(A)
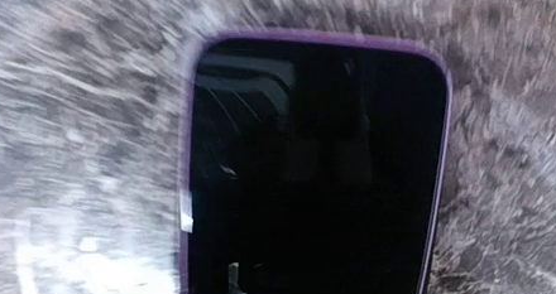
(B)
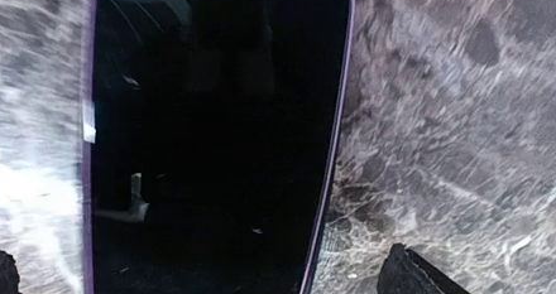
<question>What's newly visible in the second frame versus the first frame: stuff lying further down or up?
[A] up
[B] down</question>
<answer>[B] down</answer>
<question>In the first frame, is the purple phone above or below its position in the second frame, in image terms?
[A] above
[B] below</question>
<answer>[B] below</answer>
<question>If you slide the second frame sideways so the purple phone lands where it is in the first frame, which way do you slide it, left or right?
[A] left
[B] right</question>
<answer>[B] right</answer>
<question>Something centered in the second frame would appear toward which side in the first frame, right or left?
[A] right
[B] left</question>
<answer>[A] right</answer>
